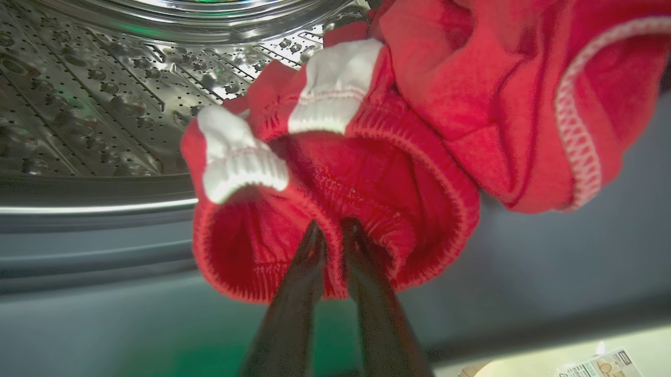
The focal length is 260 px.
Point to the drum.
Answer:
[79,94]

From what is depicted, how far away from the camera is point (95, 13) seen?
25.3cm

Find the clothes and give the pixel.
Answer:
(367,173)
